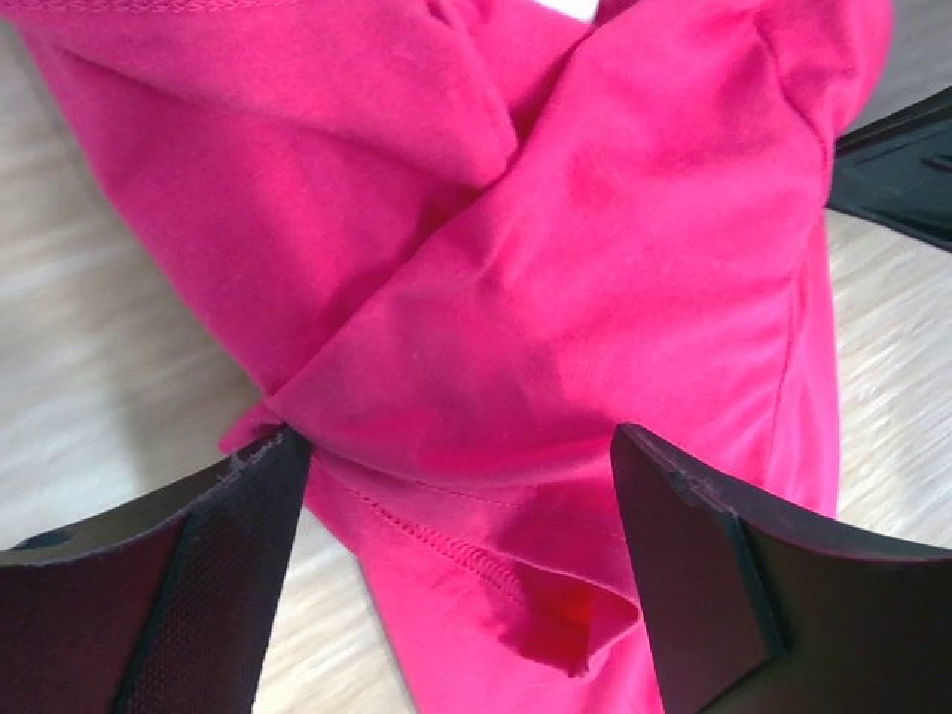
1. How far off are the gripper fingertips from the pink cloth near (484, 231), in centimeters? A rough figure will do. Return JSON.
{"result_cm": 5}
